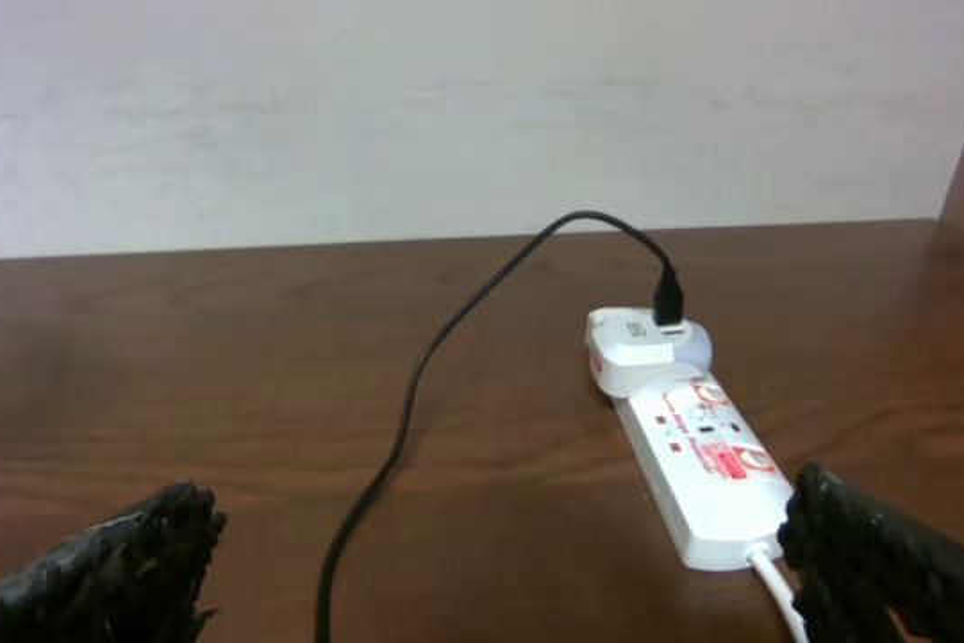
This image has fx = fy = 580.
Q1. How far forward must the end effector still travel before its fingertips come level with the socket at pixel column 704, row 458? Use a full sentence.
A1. Along where the gripper points, the separation between its tips and the socket at pixel column 704, row 458 is 167 mm.

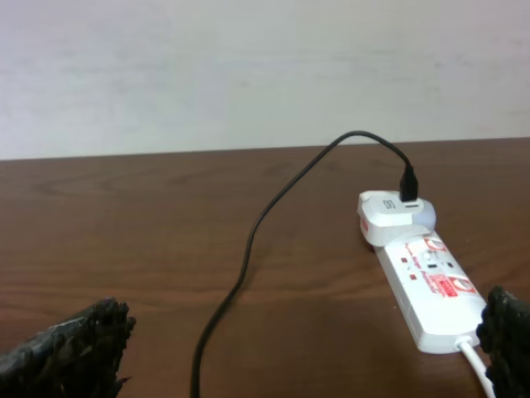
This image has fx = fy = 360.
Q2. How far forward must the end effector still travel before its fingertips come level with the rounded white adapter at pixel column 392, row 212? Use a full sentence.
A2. Along where the gripper points, the separation between its tips and the rounded white adapter at pixel column 392, row 212 is 241 mm.

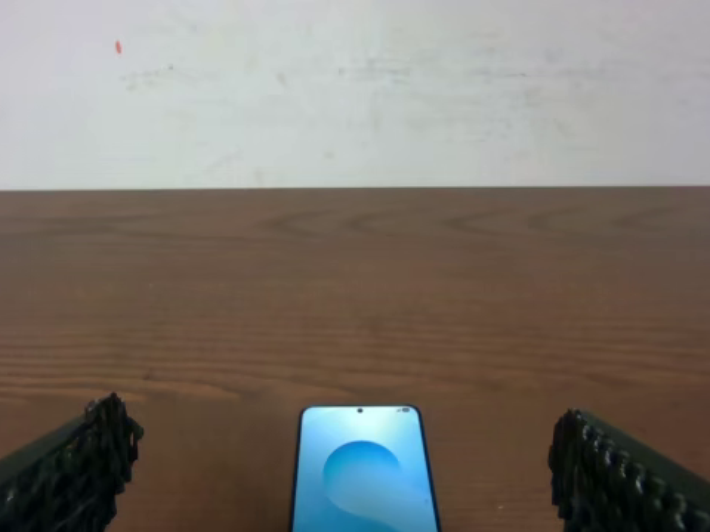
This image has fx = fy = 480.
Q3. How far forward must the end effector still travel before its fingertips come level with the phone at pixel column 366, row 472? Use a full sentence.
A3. Along where the gripper points, the separation between its tips and the phone at pixel column 366, row 472 is 116 mm.

